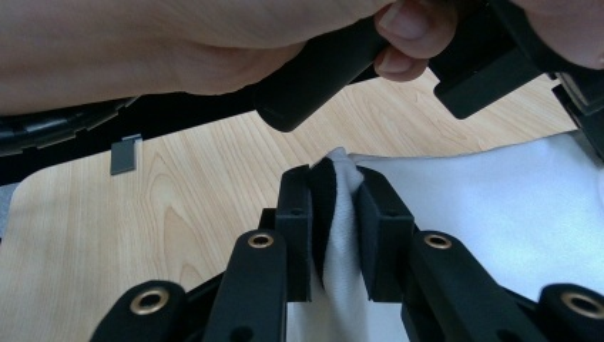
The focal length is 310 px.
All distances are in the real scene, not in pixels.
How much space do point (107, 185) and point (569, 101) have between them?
0.32 metres

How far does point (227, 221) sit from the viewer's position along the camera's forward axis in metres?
0.25

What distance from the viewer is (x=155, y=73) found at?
0.200 ft

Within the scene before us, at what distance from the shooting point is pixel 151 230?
0.791 feet

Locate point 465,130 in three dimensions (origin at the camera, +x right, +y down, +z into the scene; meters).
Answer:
(0.170, -0.042, 0.320)

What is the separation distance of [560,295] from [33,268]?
29.5 centimetres

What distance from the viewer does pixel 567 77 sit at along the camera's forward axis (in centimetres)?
7.0

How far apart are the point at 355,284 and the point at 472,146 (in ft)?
0.84

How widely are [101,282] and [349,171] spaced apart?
19.8 centimetres

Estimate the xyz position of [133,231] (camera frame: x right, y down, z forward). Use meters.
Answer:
(-0.132, 0.048, 0.241)

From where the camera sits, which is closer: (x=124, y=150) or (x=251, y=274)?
(x=251, y=274)

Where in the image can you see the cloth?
[483,207]

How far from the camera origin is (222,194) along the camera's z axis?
26.5cm

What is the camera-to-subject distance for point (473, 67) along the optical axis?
7.9cm

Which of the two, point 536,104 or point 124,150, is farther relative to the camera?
point 536,104

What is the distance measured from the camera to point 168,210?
255mm

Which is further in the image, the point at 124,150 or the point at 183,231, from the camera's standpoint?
the point at 124,150

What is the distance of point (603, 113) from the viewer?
0.275 feet
